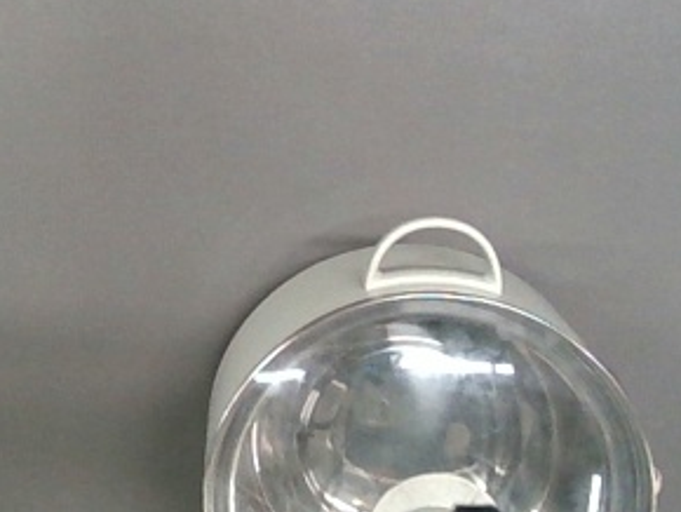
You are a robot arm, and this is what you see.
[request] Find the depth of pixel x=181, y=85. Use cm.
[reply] Around 57.3 centimetres
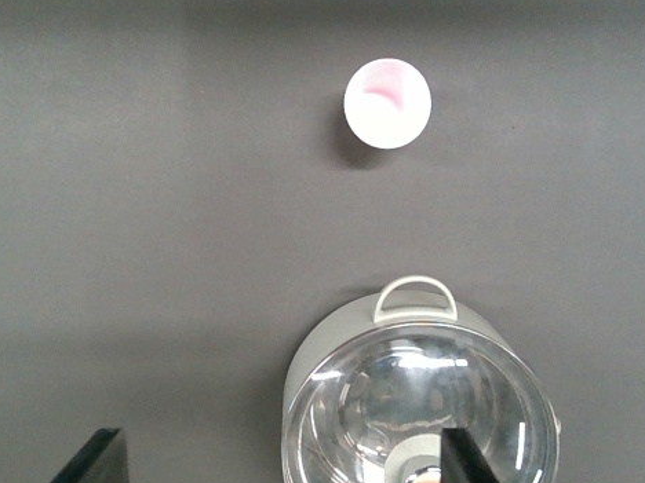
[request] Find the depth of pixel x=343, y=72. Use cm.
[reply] Around 55.0 centimetres
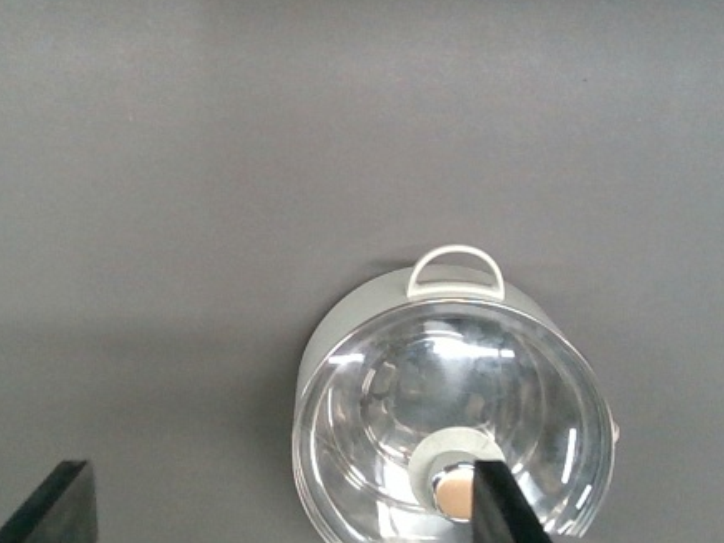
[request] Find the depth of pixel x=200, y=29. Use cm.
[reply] Around 55.1 centimetres
